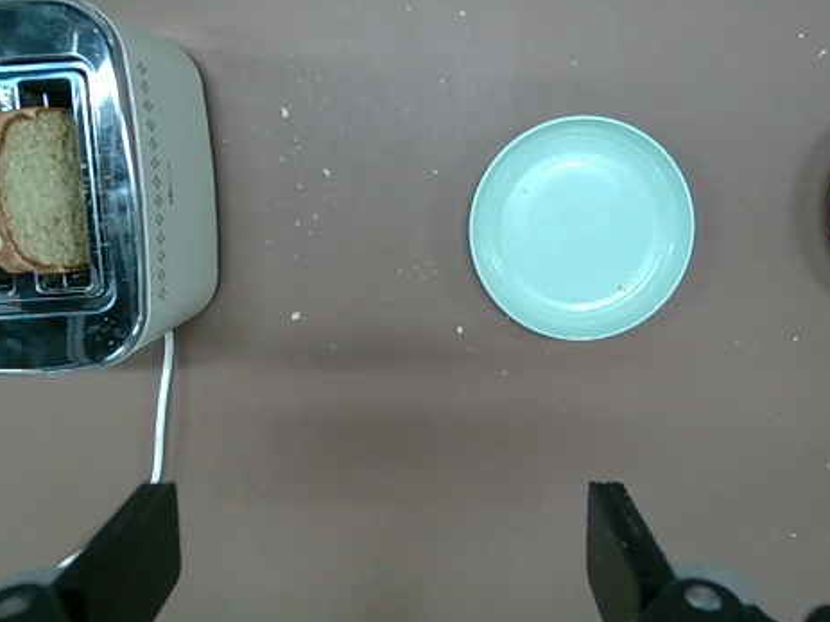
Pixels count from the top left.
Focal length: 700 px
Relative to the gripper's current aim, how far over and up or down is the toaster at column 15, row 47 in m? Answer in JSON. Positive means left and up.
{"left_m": 0.254, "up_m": 0.156}

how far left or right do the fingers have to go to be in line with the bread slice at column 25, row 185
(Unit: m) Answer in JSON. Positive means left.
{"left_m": 0.240}

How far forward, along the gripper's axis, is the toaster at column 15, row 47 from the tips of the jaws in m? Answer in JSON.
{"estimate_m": 0.290}

